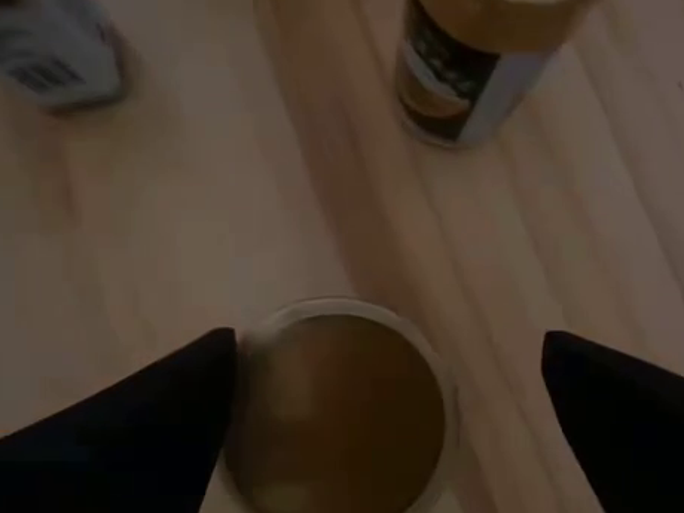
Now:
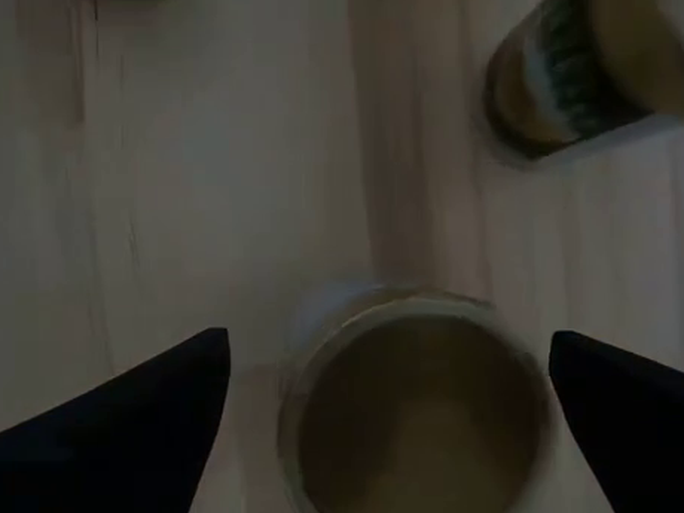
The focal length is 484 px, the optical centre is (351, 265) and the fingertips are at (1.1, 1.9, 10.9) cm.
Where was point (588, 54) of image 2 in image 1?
[431, 27]
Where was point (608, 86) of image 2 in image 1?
[457, 45]
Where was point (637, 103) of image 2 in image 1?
[484, 51]
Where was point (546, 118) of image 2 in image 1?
[439, 96]
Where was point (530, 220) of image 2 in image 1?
[479, 196]
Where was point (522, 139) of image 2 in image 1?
[436, 121]
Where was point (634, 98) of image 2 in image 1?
[480, 48]
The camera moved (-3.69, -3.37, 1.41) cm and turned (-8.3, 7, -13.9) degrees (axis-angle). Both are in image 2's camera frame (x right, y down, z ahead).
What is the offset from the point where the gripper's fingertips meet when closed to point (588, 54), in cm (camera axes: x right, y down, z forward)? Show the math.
In image 1: (431, 27)
Lens distortion: small
Corrected for the turn = (431, 27) rotated by (8.3, -7, 13.9) degrees = (443, -39)
Disparity in x = 443 - 588 = -145 px
Pixels from centre = 443 - 351 = 92 px
Depth = (focal length · move right - pixels from centre · move ahead) / disparity = (484 · (-3.69) - 92 · 1.41) / (-145) = (-1785.96 - 129.72) / (-145) = -1915.68 / (-145) = 13.2 cm
Right of the camera = (x - centre x) · depth / focal length = (588 - 351) · 13.2 / 484 = 6.5 cm
Down from the camera = (y - centre y) · depth / focal length = (54 - 265) · 13.2 / 484 = -5.8 cm
Offset = (right, down, depth) - fingertips = (6.5, -5.8, 13.2) - (1.1, 1.9, 10.9) = (5.4, -7.7, 2.3) cm
Would the fingertips close on that exact spot? no
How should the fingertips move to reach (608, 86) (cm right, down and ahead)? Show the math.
In image 1: (457, 45)
Lens distortion: small
Corrected for the turn = (457, 45) rotated by (8.3, -7, 13.9) degrees = (463, -11)
Disparity in x = 463 - 608 = -145 px
Pixels from centre = 463 - 351 = 112 px
Depth = (focal length · move right - pixels from centre · move ahead) / disparity = (484 · (-3.69) - 112 · 1.41) / (-145) = (-1785.96 - 157.92) / (-145) = -1943.88 / (-145) = 13.4 cm
Right of the camera = (x - centre x) · depth / focal length = (608 - 351) · 13.4 / 484 = 7.1 cm
Down from the camera = (y - centre y) · depth / focal length = (86 - 265) · 13.4 / 484 = -5.0 cm
Offset = (right, down, depth) - fingertips = (7.1, -5.0, 13.4) - (1.1, 1.9, 10.9) = (6.0, -6.9, 2.5) cm
Would the fingertips close on that exact spot? no
